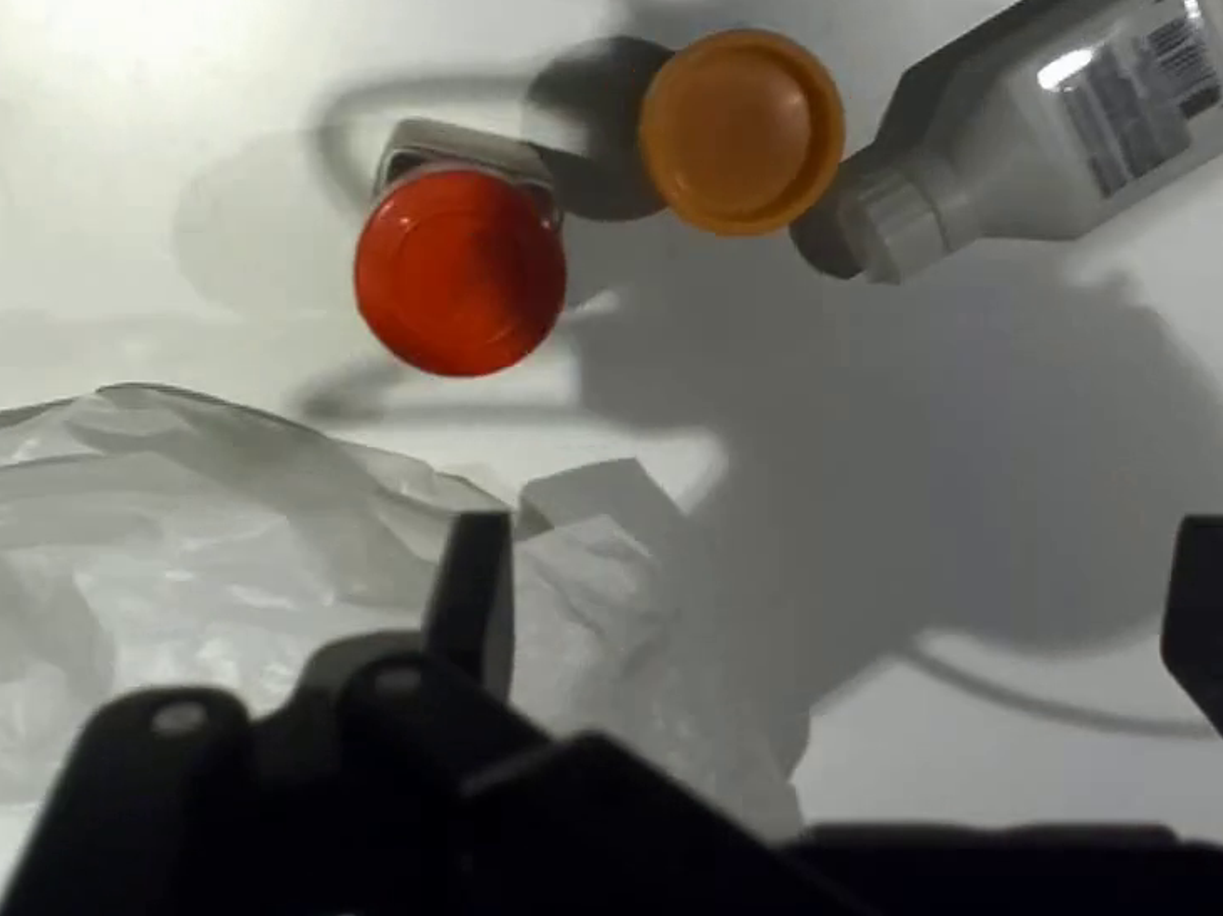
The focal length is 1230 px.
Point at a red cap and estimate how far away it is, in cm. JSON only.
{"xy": [454, 248], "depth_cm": 26.6}
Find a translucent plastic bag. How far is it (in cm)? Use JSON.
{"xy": [119, 541], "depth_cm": 30.7}
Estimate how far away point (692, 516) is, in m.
0.40
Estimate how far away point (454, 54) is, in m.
0.34
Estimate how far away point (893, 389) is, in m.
0.39
